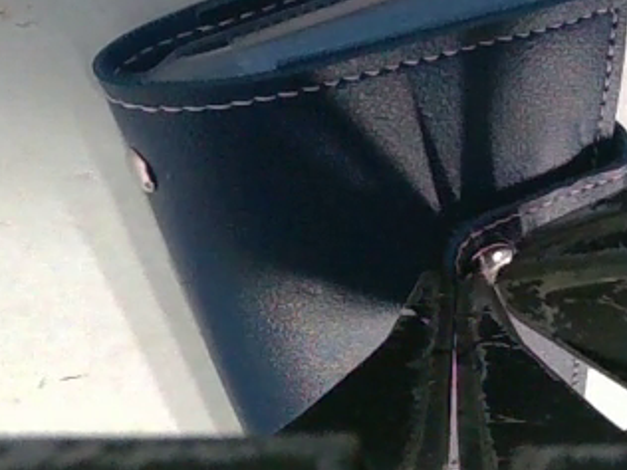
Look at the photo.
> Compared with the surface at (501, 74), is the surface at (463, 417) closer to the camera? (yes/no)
yes
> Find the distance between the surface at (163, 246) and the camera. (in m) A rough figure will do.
~0.15 m
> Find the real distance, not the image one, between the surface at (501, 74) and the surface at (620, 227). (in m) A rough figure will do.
~0.03 m
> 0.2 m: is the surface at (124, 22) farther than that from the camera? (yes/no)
no
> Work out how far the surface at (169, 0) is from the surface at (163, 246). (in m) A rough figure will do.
~0.04 m
